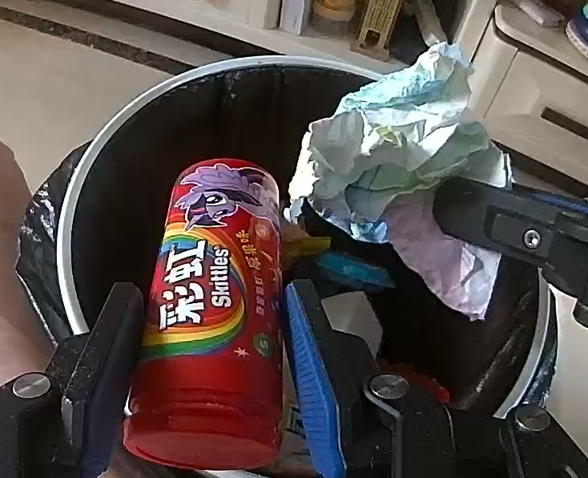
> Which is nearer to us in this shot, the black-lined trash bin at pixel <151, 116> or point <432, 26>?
The black-lined trash bin at pixel <151, 116>
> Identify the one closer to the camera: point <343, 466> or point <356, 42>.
Point <343, 466>
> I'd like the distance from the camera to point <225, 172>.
14.3 centimetres
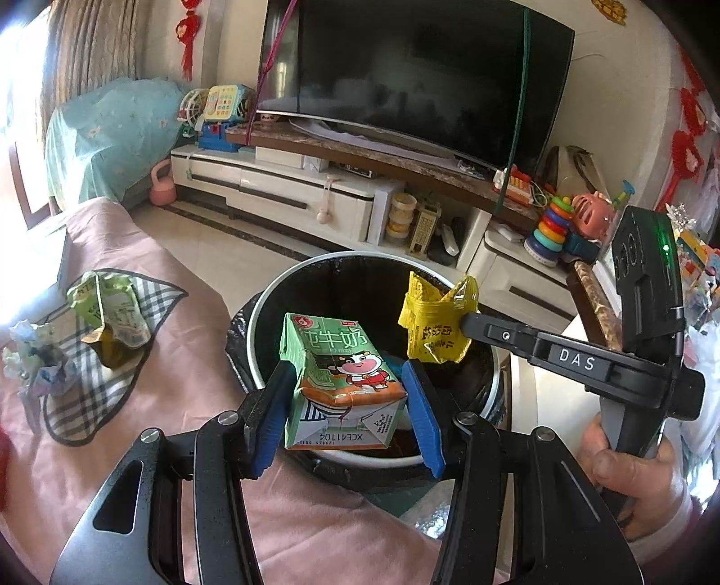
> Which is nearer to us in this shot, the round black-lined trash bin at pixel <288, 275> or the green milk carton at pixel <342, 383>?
The green milk carton
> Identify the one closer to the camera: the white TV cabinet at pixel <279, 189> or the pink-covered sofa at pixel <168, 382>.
The pink-covered sofa
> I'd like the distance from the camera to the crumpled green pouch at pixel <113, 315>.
17.4 centimetres
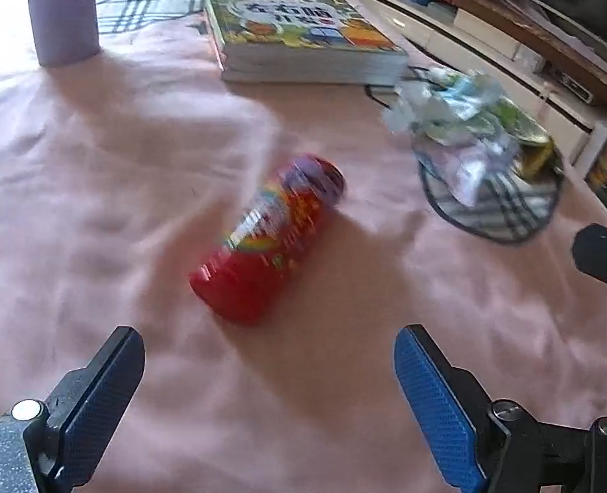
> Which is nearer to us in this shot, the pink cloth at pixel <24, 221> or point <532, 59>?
The pink cloth at pixel <24, 221>
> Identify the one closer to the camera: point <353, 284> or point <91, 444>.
Point <91, 444>
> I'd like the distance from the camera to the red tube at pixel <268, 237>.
16.5 centimetres
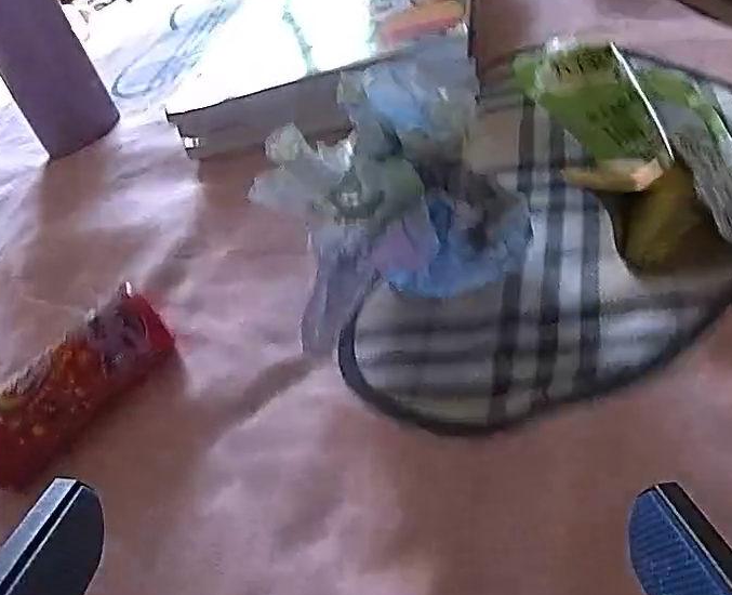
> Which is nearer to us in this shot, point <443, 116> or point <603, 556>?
Point <603, 556>
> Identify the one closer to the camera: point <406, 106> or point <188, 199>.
Point <406, 106>
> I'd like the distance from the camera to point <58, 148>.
43.3 centimetres
